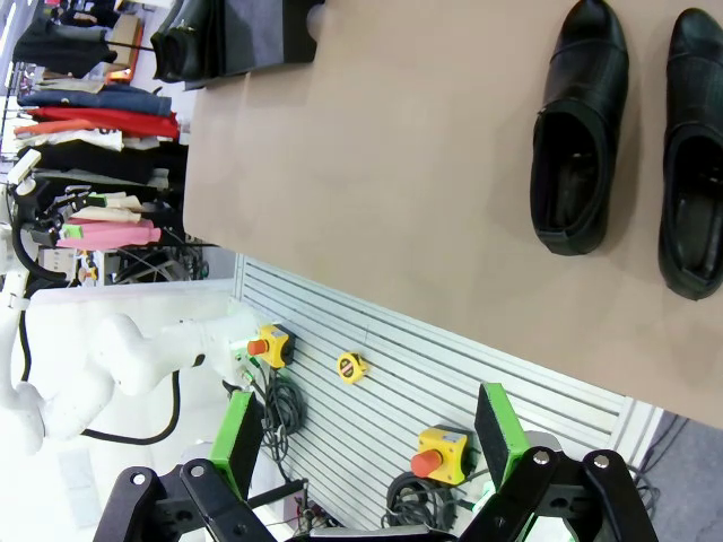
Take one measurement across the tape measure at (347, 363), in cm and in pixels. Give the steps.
Physical size ≈ 6.0 cm
Endpoints: (340, 355), (359, 378)
Apparent size = √((359 − 340)² + (378 − 355)²) = 30 px
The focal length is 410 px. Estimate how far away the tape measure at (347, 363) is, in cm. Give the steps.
Distance from the camera = focal length × physical size ÷ apparent size = 410 × 6.0 ÷ 30 = 82.0 cm
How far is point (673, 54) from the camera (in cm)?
25.2
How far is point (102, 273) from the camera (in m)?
2.688
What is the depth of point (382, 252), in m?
0.566
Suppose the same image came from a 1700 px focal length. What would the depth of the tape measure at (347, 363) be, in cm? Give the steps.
Distance from the camera = focal length × physical size ÷ apparent size = 1700 × 6.0 ÷ 30 = 340.0 cm
